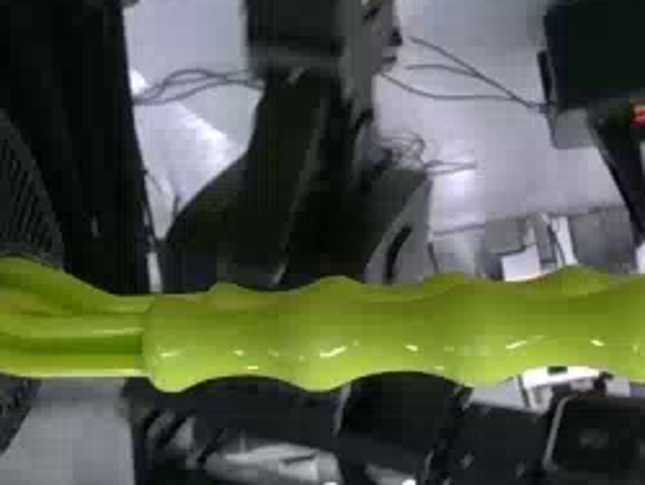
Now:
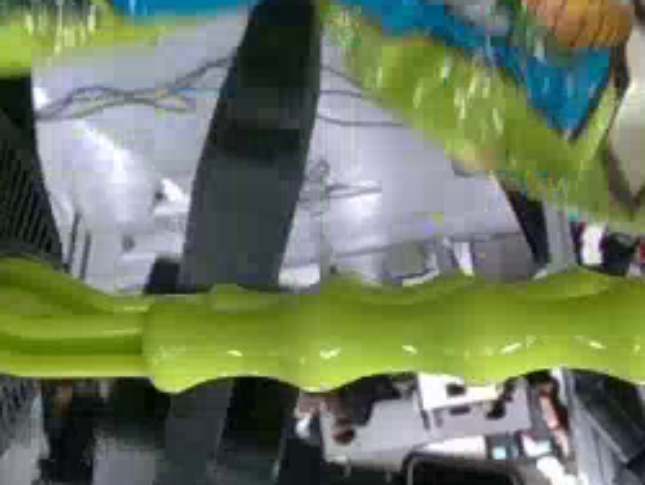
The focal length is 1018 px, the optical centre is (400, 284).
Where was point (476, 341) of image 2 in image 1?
moved
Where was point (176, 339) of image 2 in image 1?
moved
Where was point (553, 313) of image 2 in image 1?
moved
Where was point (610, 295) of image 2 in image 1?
moved
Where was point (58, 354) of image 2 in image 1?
moved
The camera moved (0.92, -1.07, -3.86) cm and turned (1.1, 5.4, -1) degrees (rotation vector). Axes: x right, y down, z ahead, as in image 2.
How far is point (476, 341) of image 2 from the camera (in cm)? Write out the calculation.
Same point in image 1: it moved, so can't triangulate
Estimated depth ≈ 14.7 cm
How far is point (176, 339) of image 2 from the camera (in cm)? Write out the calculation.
Same point in image 1: it moved, so can't triangulate
Estimated depth ≈ 14.9 cm
